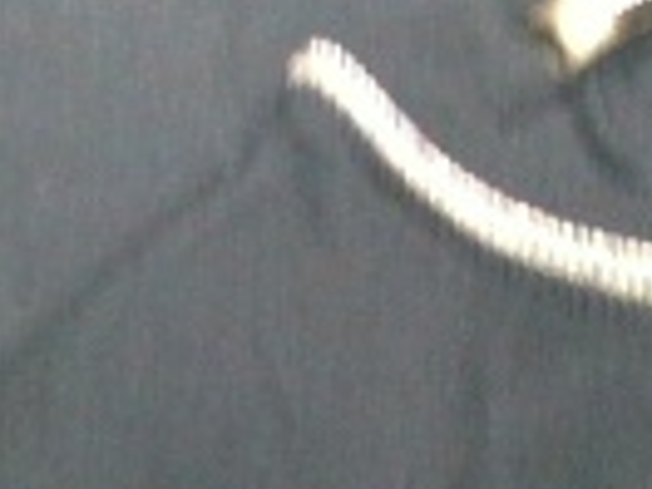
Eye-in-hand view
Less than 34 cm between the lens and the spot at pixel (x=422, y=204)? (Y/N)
Y
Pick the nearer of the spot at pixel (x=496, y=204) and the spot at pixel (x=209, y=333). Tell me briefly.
The spot at pixel (x=209, y=333), it seems.
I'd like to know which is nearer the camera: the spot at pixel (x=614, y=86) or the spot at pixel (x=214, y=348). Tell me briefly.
That would be the spot at pixel (x=214, y=348).
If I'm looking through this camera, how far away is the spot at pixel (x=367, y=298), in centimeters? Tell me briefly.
Maybe 18.1 cm.
